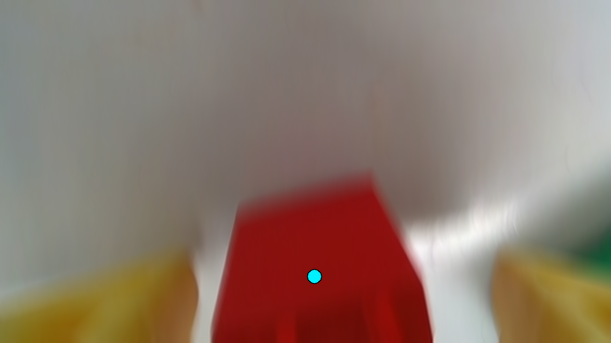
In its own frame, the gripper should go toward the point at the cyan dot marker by 5 millimetres to the left and 17 millimetres up.
